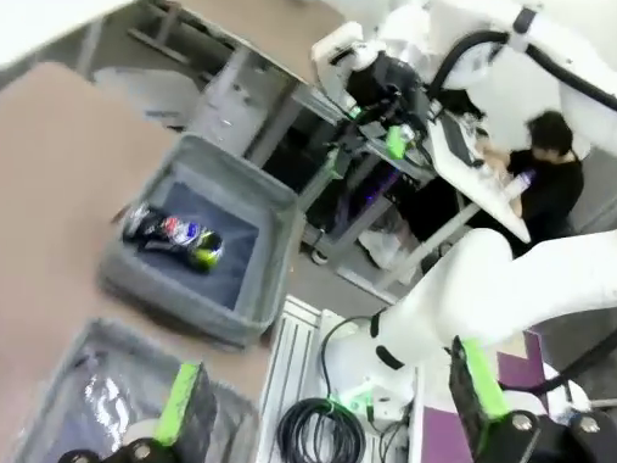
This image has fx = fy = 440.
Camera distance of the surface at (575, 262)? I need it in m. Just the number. 0.504
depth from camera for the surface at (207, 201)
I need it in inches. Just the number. 27.9
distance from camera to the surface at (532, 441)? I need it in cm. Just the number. 8.3
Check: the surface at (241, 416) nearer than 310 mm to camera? no
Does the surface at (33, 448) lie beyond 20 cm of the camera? yes
